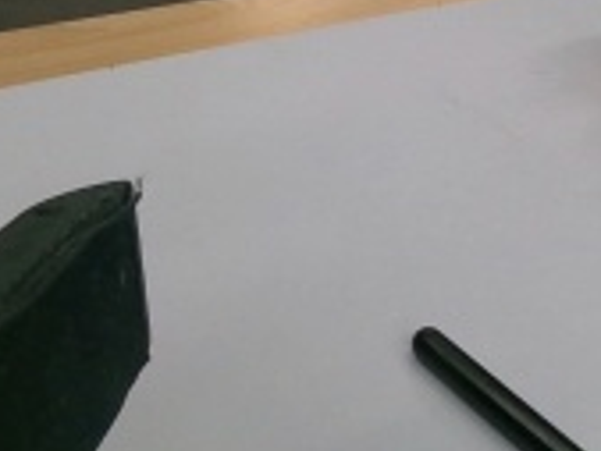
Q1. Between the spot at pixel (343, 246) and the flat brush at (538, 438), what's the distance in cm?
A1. 11.1 cm

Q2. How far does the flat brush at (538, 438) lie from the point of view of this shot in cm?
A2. 23.7 cm

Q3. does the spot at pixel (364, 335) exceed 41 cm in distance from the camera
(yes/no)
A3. No

